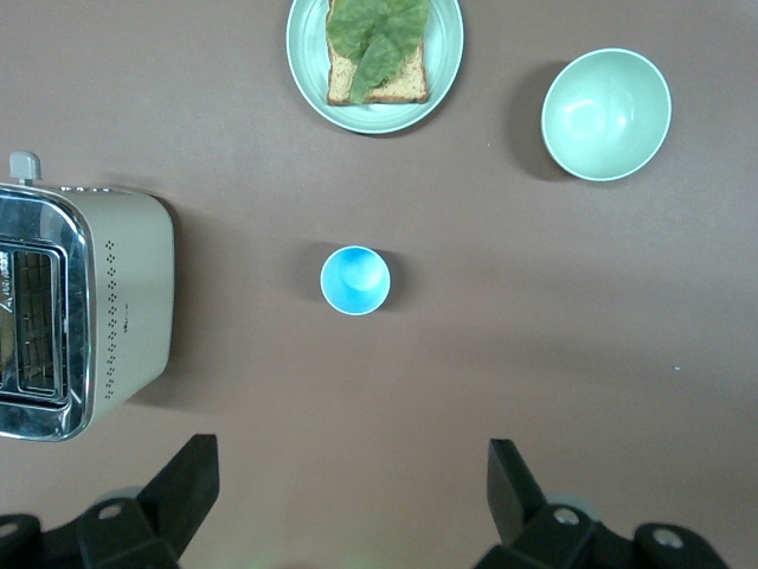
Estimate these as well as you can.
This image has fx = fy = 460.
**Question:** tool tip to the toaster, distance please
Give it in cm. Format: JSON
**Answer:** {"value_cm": 37.5}

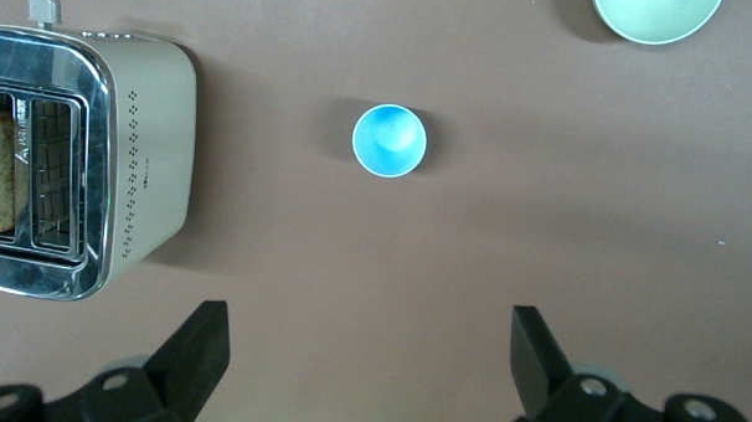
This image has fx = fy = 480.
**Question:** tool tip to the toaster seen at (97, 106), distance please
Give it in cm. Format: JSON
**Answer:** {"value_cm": 36.4}

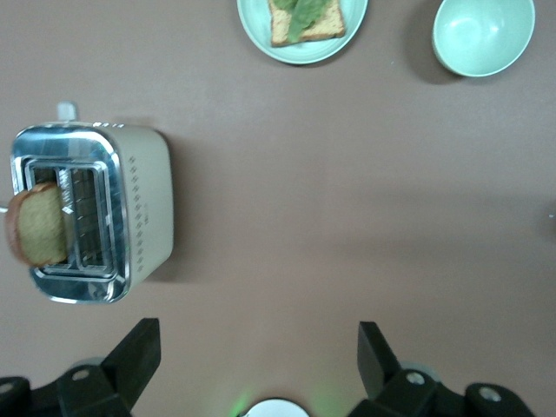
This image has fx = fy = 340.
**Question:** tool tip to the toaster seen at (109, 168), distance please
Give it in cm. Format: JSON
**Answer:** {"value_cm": 35.7}

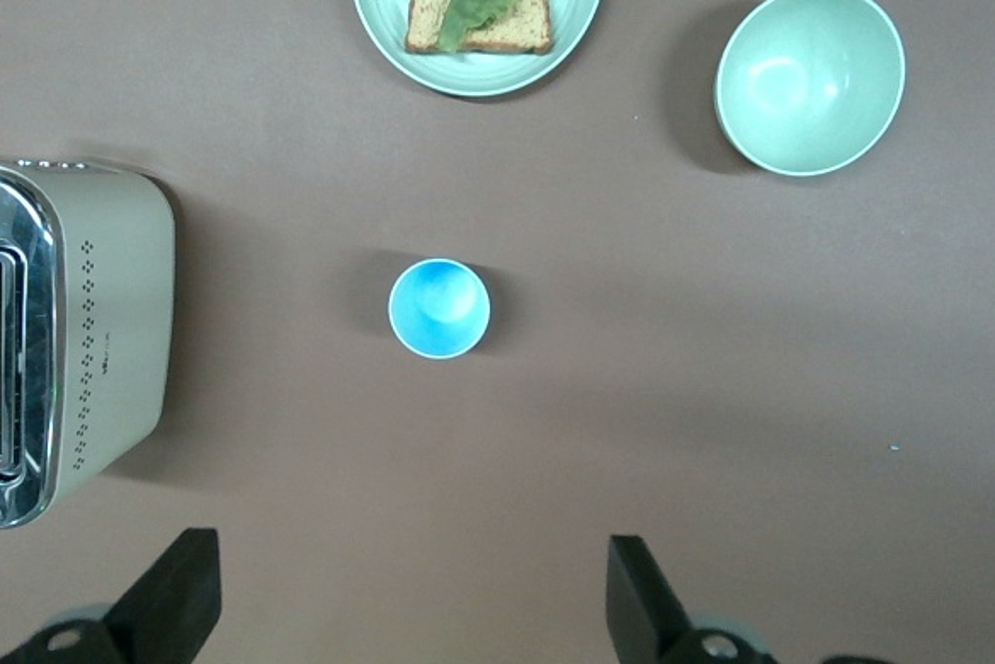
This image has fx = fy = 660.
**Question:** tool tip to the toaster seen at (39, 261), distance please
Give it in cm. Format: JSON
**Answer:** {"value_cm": 36.4}

